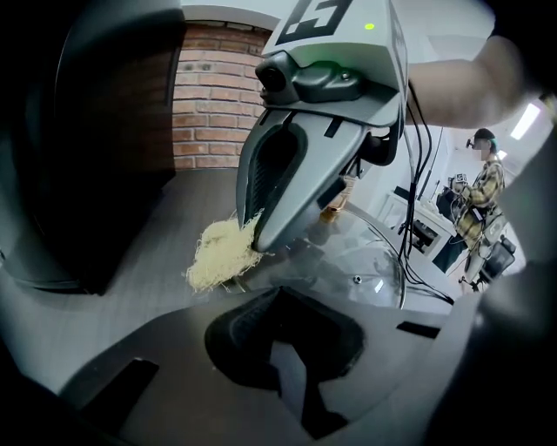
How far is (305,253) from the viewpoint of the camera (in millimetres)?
179

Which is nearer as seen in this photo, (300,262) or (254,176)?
(254,176)

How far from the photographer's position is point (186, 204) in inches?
9.71

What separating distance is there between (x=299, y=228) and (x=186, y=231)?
0.179m

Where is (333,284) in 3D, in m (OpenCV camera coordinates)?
(0.064, 0.074, 0.140)

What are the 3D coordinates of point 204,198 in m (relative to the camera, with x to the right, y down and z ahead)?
(-0.175, -0.056, 0.283)

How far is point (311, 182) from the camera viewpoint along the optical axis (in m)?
0.086

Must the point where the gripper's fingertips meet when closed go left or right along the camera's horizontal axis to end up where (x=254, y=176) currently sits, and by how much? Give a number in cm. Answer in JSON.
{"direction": "left", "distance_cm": 3.0}

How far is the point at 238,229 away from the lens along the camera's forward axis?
0.107 m

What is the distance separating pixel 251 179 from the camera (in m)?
0.114

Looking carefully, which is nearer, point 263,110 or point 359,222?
point 359,222

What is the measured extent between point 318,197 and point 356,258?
14.9cm

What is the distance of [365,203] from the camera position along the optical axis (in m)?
0.907

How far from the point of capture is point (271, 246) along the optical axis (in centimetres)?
10.5

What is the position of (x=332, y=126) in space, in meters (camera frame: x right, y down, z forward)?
(0.038, -0.067, 0.077)

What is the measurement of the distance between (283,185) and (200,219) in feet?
0.601

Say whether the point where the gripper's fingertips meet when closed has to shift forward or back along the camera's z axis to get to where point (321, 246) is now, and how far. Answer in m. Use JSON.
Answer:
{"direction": "forward", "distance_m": 0.088}

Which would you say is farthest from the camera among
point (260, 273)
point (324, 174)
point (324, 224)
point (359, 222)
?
point (359, 222)

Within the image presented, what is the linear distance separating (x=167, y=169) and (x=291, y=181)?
366 mm

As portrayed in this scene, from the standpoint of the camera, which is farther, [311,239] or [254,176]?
[311,239]

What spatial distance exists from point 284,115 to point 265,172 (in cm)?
5.7

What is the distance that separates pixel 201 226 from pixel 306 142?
0.194m

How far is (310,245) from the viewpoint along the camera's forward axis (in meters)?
0.197

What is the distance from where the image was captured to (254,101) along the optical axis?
0.447 meters

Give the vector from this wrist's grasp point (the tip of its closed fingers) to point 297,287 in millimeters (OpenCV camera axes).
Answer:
(11, 18, 22)

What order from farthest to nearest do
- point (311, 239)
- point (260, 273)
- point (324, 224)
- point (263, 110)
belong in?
point (263, 110) > point (324, 224) > point (311, 239) > point (260, 273)

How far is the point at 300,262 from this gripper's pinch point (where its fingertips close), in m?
0.058
